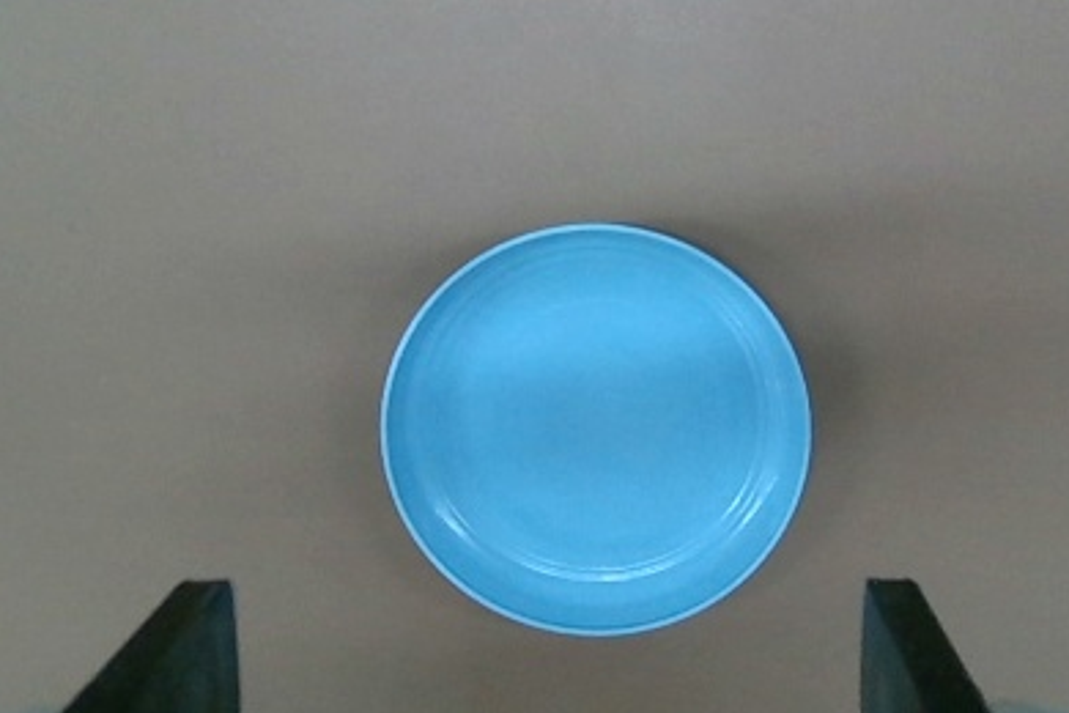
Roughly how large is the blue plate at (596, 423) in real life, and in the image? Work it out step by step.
Real span ≈ 19.7 cm
Edge pixels: (382, 430), (809, 430)
Span in the image = 809 - 382 = 427 px
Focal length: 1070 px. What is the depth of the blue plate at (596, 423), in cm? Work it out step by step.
Depth = focal length * real span / span in the image = 1070 * 19.7 / 427 = 49.4 cm
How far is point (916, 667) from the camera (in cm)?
12.3
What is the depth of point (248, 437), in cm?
51.4
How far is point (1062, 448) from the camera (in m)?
0.51
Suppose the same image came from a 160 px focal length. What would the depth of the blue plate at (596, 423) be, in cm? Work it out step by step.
Depth = focal length * real span / span in the image = 160 * 19.7 / 427 = 7.4 cm
